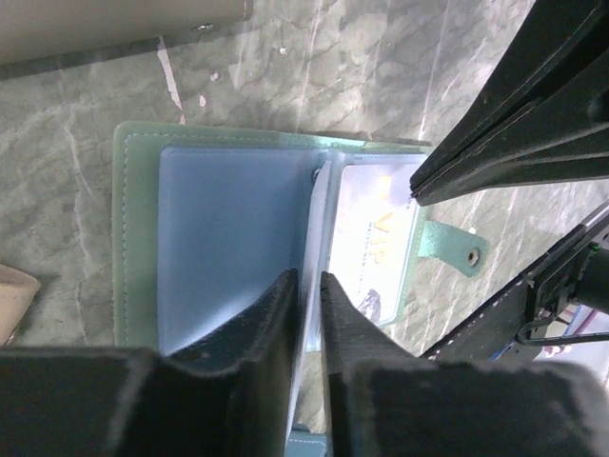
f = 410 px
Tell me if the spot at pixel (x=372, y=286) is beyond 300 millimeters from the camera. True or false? False.
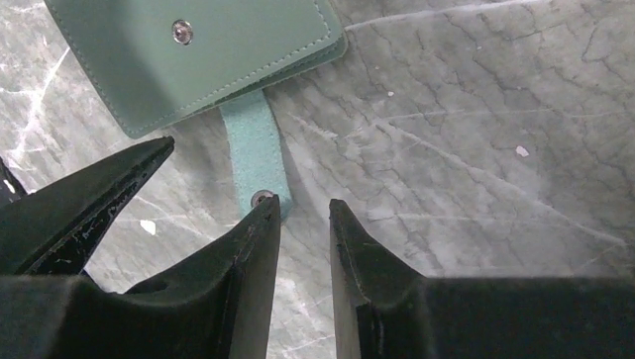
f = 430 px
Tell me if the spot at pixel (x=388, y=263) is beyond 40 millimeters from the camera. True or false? True.
